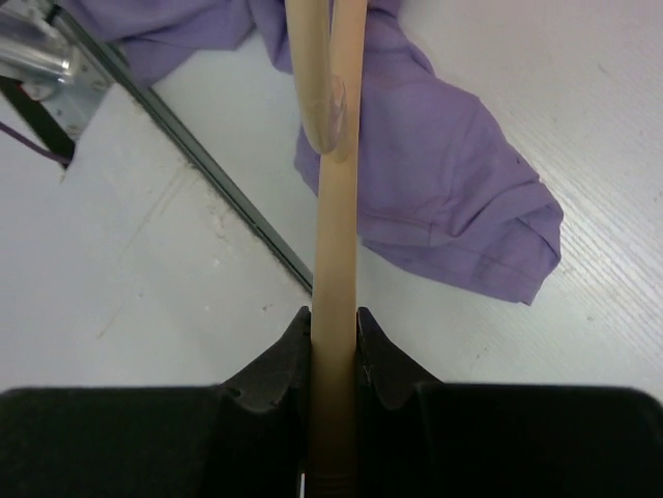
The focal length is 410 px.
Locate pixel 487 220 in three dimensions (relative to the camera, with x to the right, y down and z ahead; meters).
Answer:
(0.109, -0.023, 0.294)

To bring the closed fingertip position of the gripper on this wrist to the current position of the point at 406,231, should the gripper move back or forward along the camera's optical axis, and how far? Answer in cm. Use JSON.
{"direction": "forward", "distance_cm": 17.3}

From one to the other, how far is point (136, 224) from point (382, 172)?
0.908 feet

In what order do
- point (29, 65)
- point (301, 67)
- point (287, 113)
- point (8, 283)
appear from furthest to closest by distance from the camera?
point (8, 283), point (29, 65), point (287, 113), point (301, 67)

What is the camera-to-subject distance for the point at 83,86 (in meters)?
0.44

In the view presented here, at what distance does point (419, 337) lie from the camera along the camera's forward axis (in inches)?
13.72

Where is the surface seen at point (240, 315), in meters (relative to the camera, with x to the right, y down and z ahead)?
(-0.094, 0.063, 0.402)

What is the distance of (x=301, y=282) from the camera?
37.8 cm

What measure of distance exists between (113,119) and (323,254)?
1.392ft

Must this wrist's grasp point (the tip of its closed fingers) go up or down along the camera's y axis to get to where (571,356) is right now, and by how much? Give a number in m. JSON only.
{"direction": "down", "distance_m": 0.057}

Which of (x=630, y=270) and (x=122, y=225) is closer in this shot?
(x=630, y=270)

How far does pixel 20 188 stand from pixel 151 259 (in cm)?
21.9

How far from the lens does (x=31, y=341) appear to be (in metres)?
0.51

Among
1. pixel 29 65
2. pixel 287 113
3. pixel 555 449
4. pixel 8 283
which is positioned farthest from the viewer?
pixel 8 283

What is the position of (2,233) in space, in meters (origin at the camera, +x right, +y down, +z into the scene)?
(-0.426, -0.023, 0.514)

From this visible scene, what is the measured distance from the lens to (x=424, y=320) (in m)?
0.34

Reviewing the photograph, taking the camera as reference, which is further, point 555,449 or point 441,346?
point 441,346

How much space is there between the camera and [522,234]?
0.30m

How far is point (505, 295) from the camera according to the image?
310 millimetres

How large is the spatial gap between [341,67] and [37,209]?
51.1 centimetres

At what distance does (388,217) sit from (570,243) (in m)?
0.14

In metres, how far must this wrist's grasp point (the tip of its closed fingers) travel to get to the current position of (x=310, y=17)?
0.10

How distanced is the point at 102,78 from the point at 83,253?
19.6 centimetres

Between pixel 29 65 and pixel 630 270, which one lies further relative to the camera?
pixel 29 65

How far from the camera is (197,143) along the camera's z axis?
0.41m

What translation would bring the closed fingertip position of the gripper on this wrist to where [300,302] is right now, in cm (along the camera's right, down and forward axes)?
(-3.1, 2.4, 23.0)

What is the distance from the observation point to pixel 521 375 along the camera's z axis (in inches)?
12.69
